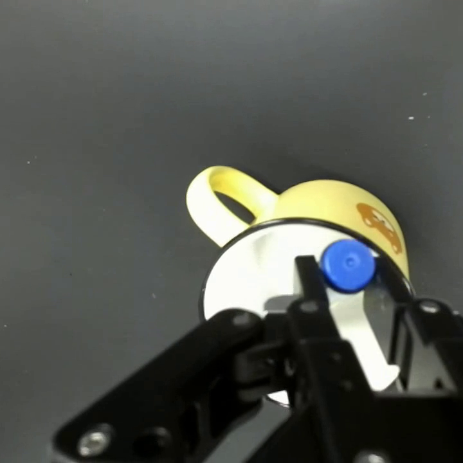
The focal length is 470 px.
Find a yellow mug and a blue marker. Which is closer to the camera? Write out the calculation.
Yellow mug: pixel (325, 200), depth ≈ 21.9 cm
Blue marker: pixel (349, 266), depth ≈ 16.1 cm
Depths: 16.1 < 21.9
Closer: blue marker
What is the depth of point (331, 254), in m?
0.16
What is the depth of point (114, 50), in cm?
27.6
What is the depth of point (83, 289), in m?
0.35
